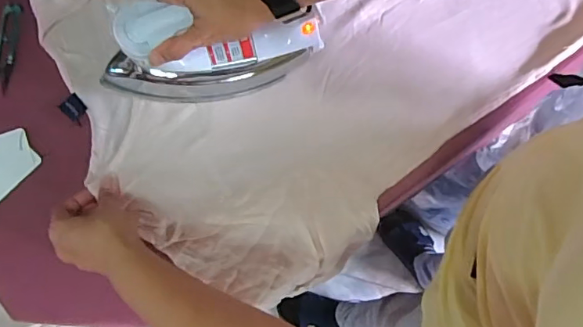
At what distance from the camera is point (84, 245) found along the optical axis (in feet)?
1.43

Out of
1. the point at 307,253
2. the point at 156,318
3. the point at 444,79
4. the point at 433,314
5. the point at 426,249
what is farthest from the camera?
the point at 426,249

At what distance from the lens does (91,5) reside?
0.55m

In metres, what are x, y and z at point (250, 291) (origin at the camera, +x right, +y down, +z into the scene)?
(-0.045, 0.138, 0.524)

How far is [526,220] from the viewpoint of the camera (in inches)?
13.92

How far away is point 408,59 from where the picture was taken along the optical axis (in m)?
0.58

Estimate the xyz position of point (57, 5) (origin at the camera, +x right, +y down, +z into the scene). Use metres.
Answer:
(-0.266, -0.179, 0.542)

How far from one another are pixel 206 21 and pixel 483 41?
1.151ft

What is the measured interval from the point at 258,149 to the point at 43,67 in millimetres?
259

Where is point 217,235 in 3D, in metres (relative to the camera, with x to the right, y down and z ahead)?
(-0.080, 0.078, 0.527)

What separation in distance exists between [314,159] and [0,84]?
14.24 inches

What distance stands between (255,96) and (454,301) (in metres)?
0.30

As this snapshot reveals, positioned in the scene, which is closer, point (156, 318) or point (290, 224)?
point (156, 318)

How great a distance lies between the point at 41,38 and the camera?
1.765 feet

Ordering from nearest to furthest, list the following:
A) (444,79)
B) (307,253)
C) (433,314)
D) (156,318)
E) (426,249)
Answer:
(156,318)
(433,314)
(307,253)
(444,79)
(426,249)

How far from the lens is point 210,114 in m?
0.55

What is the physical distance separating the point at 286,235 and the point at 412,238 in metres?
0.84

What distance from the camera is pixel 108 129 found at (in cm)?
53.1

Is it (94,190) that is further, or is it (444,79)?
(444,79)

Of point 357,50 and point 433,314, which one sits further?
point 357,50

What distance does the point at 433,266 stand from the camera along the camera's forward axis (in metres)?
1.24

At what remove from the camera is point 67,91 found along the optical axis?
1.744 ft

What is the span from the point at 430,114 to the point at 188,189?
0.952 ft
